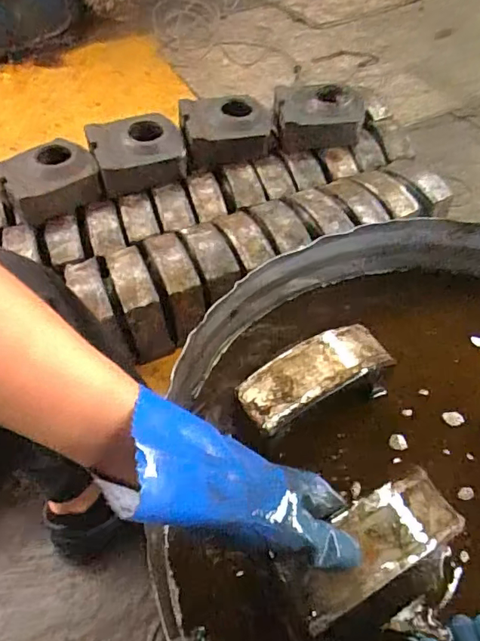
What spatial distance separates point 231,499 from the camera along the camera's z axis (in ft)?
1.069

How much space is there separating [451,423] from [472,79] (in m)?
1.545

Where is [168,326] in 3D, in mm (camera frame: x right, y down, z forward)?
(-131, 10, 940)

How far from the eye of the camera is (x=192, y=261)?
3.141ft

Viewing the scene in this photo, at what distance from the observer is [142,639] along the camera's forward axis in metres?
0.694

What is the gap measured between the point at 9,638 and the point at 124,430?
587mm

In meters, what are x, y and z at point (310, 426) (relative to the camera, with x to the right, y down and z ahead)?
(0.075, 0.113, 0.544)

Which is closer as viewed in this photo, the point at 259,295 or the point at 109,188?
the point at 259,295

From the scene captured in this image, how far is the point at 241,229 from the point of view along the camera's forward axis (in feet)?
3.260

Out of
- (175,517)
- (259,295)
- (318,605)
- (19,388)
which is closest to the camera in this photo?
(175,517)

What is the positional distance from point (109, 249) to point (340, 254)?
0.543 meters

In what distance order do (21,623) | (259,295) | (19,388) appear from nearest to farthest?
(19,388)
(259,295)
(21,623)

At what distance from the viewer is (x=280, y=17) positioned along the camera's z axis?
7.003ft

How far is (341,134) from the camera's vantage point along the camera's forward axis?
3.768ft

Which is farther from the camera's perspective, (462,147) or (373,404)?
(462,147)

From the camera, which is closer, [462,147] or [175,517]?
[175,517]

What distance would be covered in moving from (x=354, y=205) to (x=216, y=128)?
34.4 centimetres

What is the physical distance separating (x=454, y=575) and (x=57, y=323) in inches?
15.77

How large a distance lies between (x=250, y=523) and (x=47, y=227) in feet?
2.853

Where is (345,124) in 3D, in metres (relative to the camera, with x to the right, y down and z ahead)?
(0.234, -0.434, 1.133)

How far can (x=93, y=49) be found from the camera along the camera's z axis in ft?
6.428

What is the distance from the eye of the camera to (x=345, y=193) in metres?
1.033

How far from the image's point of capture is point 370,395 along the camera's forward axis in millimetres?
562
